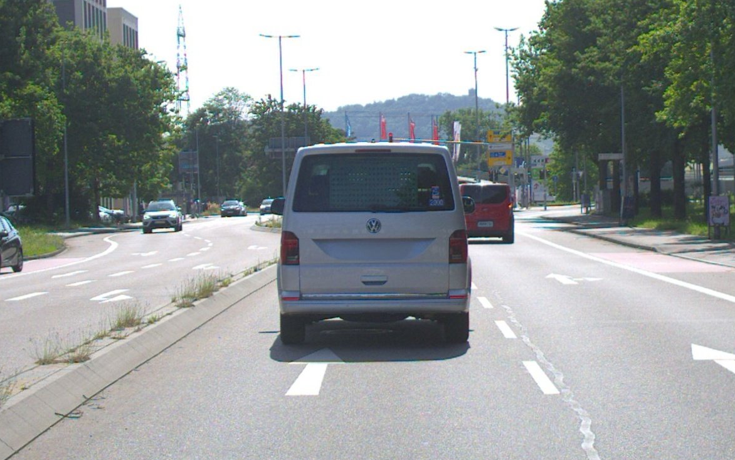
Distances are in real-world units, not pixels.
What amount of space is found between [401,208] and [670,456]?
309 inches

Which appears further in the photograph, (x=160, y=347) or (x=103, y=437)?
(x=160, y=347)

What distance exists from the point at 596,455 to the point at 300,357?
297 inches

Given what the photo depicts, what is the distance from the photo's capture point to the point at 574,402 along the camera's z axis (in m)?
14.8

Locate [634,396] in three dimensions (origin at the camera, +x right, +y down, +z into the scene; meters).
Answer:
(1.92, 1.19, 15.40)

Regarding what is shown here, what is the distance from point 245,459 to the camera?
1184 centimetres

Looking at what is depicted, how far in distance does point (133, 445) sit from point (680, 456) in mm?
3163

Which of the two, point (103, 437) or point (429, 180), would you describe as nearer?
point (103, 437)

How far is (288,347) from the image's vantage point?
20.3 m

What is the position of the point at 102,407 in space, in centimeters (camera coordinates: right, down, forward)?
(-180, 120, 1470)

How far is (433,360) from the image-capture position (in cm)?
1860

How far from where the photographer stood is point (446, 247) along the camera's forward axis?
19.6 m

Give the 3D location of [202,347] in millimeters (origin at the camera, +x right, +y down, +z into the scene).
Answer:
(-1547, 1101, 20283)

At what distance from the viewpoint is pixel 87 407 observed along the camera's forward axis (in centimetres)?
1436

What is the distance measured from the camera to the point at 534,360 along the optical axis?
1850cm

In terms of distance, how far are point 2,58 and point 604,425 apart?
65466mm

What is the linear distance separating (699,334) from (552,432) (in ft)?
28.5

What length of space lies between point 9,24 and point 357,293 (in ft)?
199

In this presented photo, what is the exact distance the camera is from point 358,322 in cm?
1974

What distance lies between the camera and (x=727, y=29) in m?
60.9
